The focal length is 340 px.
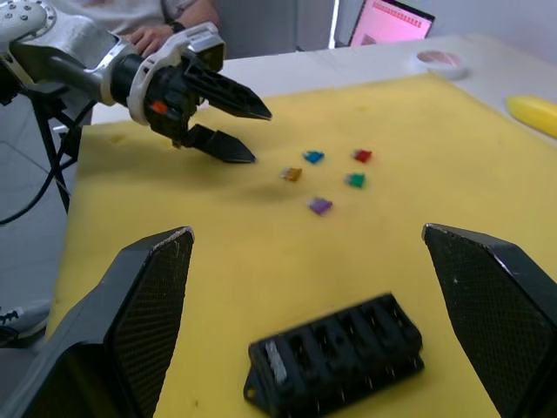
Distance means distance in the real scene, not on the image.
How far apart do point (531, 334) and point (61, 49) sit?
14.28 inches

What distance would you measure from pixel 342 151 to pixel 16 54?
1.048 feet

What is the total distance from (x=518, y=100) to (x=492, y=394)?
58.1 centimetres

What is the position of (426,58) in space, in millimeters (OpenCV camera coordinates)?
(290, -292, 669)

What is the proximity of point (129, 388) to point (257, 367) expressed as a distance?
0.13m

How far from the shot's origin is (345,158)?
0.37 m

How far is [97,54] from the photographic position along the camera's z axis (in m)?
0.31

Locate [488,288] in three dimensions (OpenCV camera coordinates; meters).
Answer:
(0.045, 0.018, 0.074)

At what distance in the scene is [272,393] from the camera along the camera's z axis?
17.0cm

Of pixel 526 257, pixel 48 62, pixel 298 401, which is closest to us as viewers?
pixel 526 257

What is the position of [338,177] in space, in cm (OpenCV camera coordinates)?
(5.9, -3.0, 34.6)

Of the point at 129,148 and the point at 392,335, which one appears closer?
the point at 392,335

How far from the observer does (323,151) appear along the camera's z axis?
0.38m

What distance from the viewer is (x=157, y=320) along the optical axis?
0.244 feet

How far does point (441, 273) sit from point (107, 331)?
8.4cm

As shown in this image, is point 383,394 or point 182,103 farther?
point 182,103

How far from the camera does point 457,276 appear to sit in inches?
3.43

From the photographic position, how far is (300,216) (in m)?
0.30

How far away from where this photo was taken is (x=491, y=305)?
0.238 feet

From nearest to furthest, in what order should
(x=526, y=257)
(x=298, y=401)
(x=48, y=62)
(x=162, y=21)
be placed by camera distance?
(x=526, y=257) < (x=298, y=401) < (x=48, y=62) < (x=162, y=21)

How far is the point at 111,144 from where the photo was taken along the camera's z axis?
0.38 metres

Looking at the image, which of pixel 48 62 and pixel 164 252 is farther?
pixel 48 62

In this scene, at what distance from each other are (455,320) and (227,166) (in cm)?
28.9
